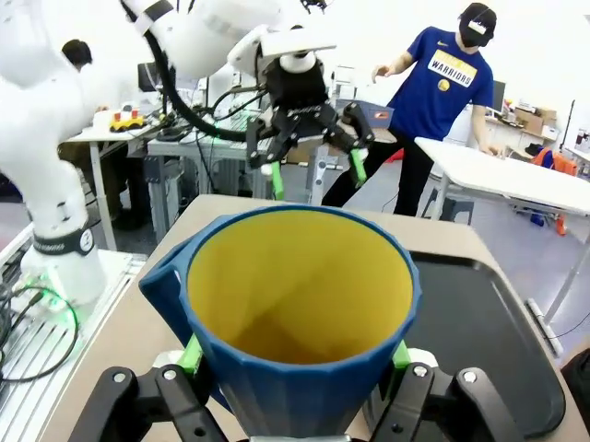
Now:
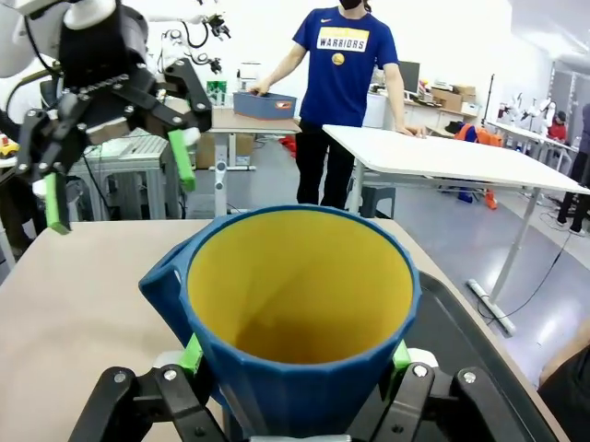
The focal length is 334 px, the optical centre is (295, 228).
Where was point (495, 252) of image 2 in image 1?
[557, 275]
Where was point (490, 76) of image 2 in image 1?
[571, 102]
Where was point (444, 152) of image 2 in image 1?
[521, 175]
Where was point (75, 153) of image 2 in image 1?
[289, 151]
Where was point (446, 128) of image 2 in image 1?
[526, 149]
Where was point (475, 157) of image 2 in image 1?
[548, 182]
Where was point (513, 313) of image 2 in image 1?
[563, 335]
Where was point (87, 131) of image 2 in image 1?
[298, 140]
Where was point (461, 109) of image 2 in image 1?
[541, 132]
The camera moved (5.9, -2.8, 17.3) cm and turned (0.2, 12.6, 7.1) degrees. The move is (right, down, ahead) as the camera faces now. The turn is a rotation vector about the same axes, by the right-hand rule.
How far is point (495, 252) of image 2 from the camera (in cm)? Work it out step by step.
In image 1: (557, 275)
Lens distortion: too large to triangulate
Estimated depth ≈ 228.8 cm
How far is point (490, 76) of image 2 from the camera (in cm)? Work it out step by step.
In image 1: (571, 102)
Lens distortion: too large to triangulate
Estimated depth ≈ 340.4 cm
